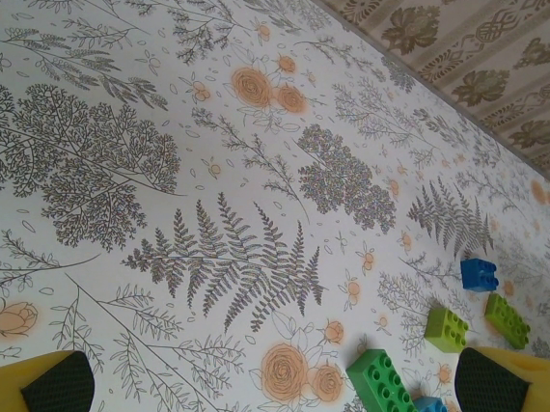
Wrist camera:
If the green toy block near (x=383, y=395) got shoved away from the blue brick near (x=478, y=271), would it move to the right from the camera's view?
No
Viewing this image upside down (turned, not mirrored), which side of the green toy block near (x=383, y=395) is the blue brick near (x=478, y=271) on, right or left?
Left
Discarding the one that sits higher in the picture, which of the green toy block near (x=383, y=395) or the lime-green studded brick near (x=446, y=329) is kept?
The green toy block
